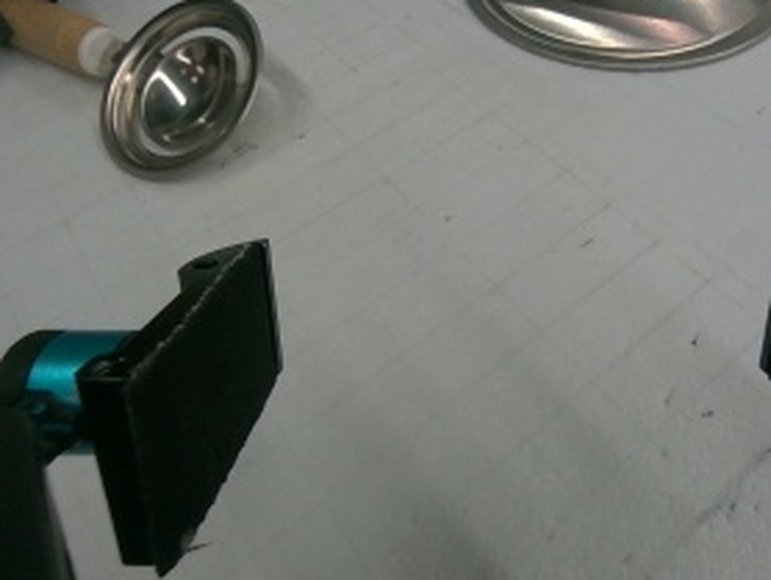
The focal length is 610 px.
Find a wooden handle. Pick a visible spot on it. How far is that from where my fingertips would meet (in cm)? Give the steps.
Where the fingertips would meet: at (504, 281), depth ≈ 11.2 cm
Wooden handle: at (51, 29), depth ≈ 24.5 cm
Ahead = object depth - fingertip depth = 24.5 - 11.2 = 13.3 cm
Right of the fingertips ≈ -17.5 cm
Down from the fingertips ≈ -9.6 cm
Straight-line distance = √(ahead² + right² + down²) = √(13.3² + (-17.5)² + (-9.6)²) = 24.0 cm
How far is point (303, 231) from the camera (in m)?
0.20
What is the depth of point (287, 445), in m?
0.15
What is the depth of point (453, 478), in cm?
14.5
